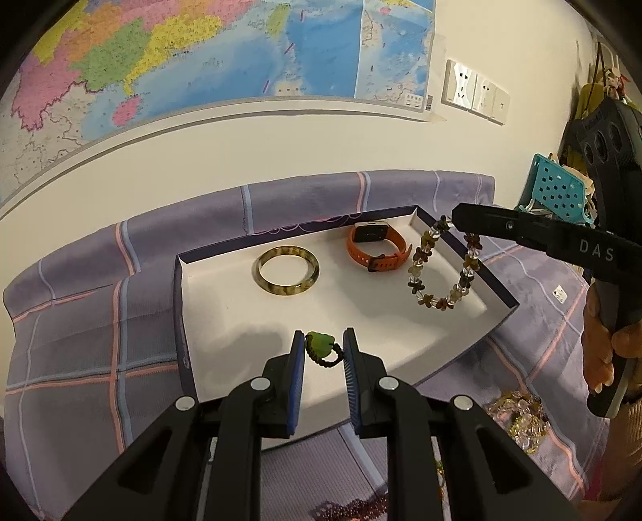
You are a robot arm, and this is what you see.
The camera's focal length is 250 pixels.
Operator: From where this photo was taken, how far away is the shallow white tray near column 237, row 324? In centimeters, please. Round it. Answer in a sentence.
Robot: Relative to the camera, the shallow white tray near column 237, row 324 sits at a depth of 20 cm.
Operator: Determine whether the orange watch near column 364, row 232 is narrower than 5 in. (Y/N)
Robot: Y
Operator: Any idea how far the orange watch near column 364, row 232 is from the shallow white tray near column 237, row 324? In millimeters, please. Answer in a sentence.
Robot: The orange watch near column 364, row 232 and the shallow white tray near column 237, row 324 sit about 172 mm from each other.
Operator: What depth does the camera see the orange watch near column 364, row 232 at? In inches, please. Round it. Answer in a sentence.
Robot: Seen from the camera, the orange watch near column 364, row 232 lies at a depth of 11 in.
